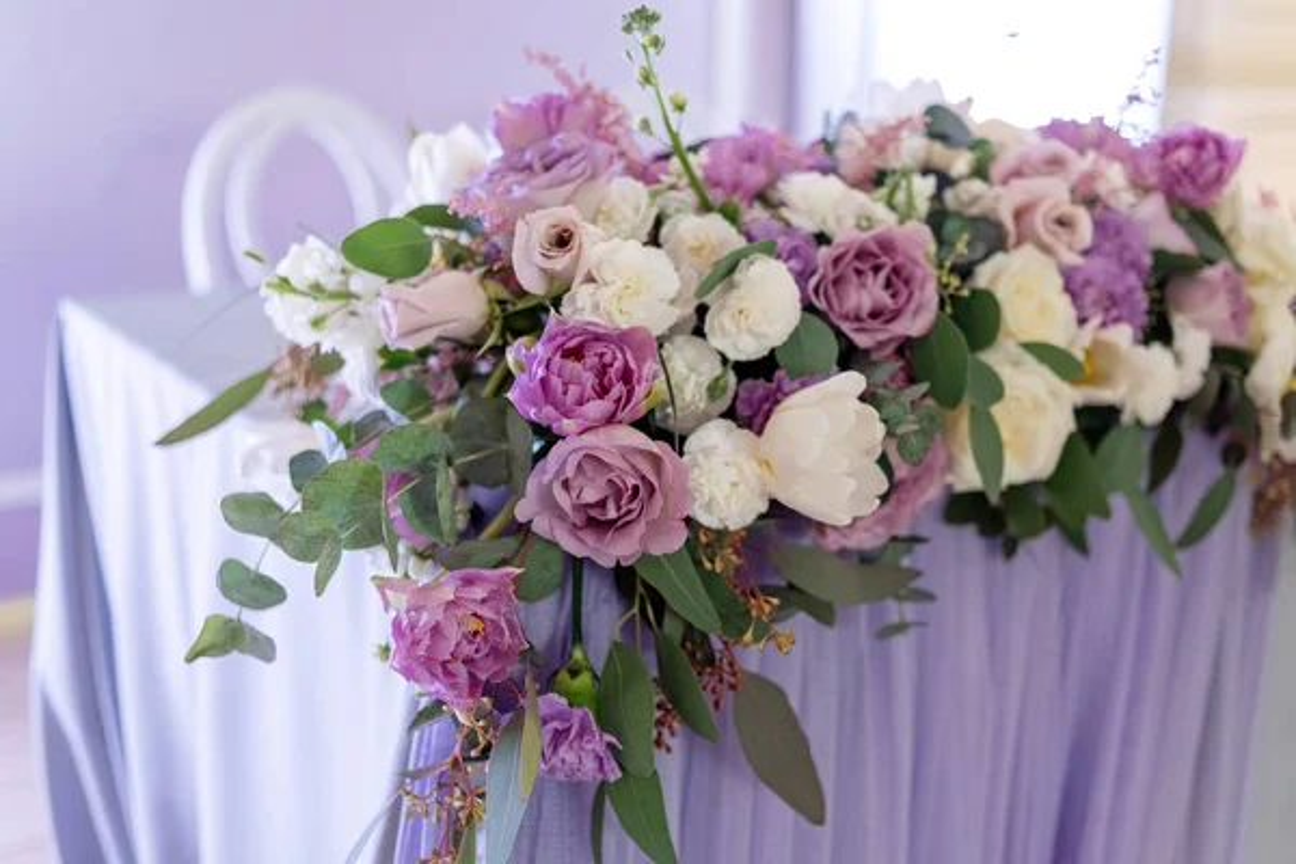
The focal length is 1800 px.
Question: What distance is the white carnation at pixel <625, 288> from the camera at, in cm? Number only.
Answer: 97

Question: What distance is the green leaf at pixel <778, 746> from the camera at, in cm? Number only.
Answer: 106

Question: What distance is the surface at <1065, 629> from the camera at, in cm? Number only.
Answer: 127

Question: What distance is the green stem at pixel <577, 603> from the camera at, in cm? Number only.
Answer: 100

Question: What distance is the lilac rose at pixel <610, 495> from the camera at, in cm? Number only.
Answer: 91

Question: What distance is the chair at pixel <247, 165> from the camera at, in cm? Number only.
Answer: 238

